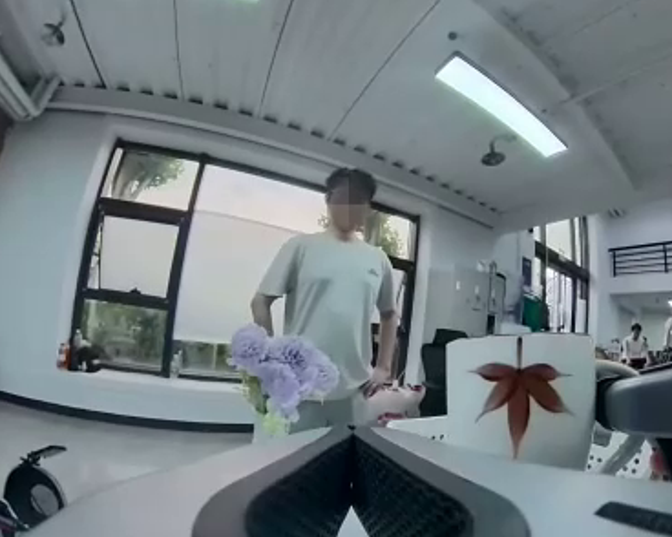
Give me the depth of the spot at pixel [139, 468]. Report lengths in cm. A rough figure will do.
Roughly 134 cm from the viewpoint.
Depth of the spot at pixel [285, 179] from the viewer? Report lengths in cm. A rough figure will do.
Approximately 295 cm.
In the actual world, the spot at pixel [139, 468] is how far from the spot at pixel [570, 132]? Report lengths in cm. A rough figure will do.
My estimate is 418 cm.
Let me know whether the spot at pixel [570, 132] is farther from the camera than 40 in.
yes
